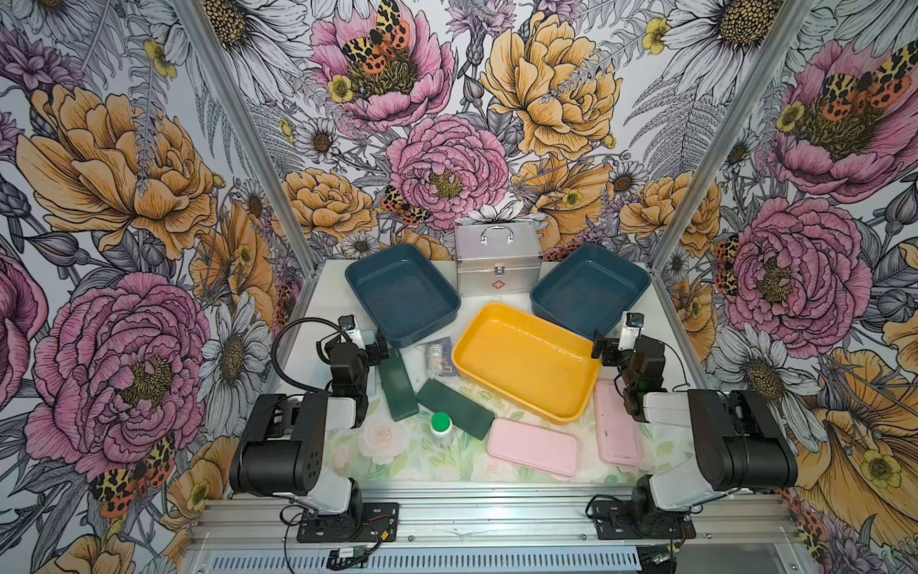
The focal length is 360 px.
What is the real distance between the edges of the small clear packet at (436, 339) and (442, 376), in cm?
11.2
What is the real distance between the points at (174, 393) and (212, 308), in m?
0.192
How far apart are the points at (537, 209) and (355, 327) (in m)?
0.646
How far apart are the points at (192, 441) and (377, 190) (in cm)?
74.7
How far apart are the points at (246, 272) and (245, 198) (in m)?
0.189
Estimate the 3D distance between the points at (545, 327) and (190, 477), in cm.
86.2
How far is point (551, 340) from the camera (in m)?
1.032
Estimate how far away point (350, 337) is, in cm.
80.4
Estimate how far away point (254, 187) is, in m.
0.963
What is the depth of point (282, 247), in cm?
111.1
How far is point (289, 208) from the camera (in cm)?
108.2
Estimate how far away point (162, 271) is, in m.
0.666
